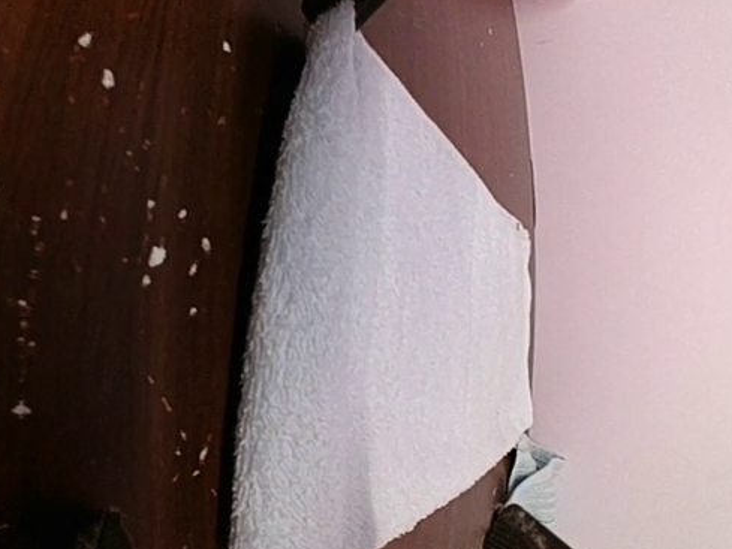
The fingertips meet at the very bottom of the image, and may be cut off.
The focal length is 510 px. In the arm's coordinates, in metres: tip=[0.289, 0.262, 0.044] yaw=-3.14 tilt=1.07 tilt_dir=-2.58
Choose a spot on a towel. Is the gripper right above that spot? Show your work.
Towel: pixel (385, 400)
Where the gripper would land: (185, 502)
Gap right in the picture ≈ 0.082 m
Gap up in the picture ≈ 0.014 m
Picture right, in the arm's axes = (cos(yaw), sin(yaw)) = (cos(-3.14), sin(-3.14)) = (-1.000, -0.002)
Picture up, in the arm's axes = (-sin(yaw), cos(yaw)) = (0.002, -1.000)
Move = gap right × picture right + gap up × picture up = 0.082 × (-1.000, -0.002) + 0.014 × (0.002, -1.000) = (-0.082, -0.014) m
New position = tip + move = (0.289, 0.262) + (-0.082, -0.014) = (0.207, 0.248) m
Length of the move = √((-0.082)² + (-0.014)²) = 0.083 m
Lined up (within 0.02 m)? 0.083 ≥ 0.02, so no
